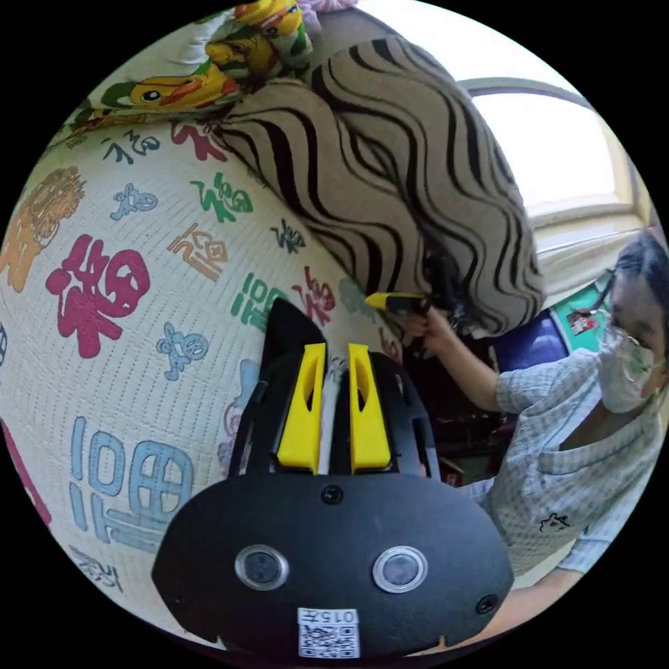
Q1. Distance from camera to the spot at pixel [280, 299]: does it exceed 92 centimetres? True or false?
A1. false

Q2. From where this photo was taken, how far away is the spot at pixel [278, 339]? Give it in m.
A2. 0.346 metres

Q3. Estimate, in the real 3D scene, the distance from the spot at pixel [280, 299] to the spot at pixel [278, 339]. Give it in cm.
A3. 9.1 centimetres

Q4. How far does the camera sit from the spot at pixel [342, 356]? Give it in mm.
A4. 524 millimetres

